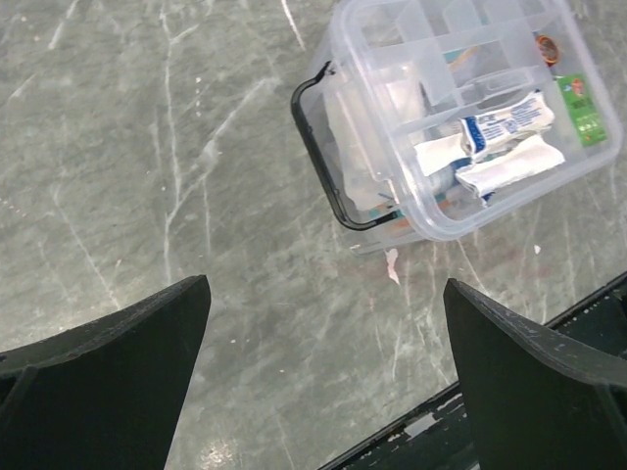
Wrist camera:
**distance camera the point at [56, 371]**
7.4 cm

**How far is the point at [553, 422] away from the point at [226, 229]?**
28.8 cm

**Camera-to-point at [229, 180] range?**
34.2 cm

**Depth estimate for the point at [553, 422], please.**
7.0 cm

**Please give distance of the point at [100, 224] from the point at [40, 337].**
8.2 cm

